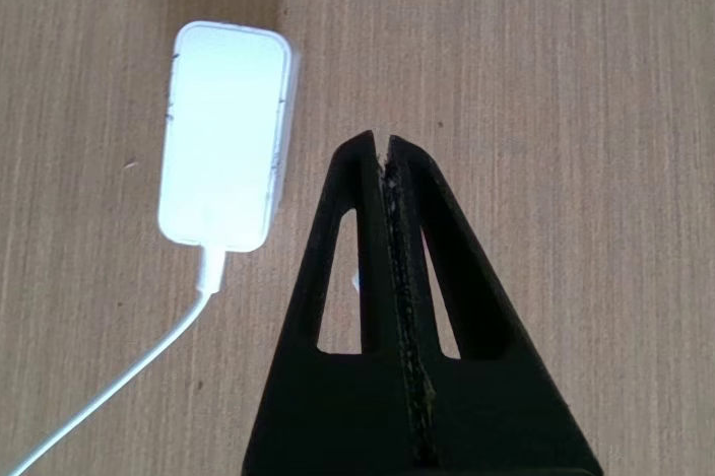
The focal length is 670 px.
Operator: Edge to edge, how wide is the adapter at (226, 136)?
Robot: roughly 2.8 centimeters
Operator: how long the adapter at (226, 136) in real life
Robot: roughly 5.3 centimeters
